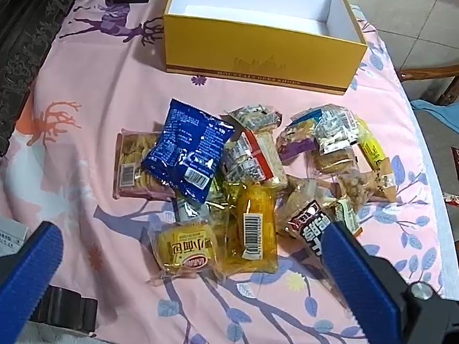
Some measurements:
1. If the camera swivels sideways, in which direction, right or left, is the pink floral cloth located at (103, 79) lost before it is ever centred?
Right
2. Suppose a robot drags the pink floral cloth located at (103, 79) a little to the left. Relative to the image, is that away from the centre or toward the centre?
Away from the centre
